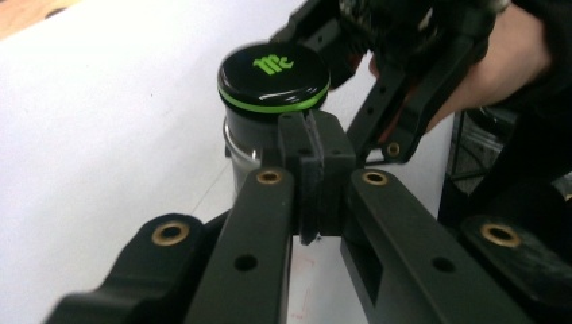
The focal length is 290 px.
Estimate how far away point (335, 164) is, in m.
0.08
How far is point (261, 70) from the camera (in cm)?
11.0
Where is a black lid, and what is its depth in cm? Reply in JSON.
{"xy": [273, 74], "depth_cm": 11.0}
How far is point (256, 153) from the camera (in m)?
0.12
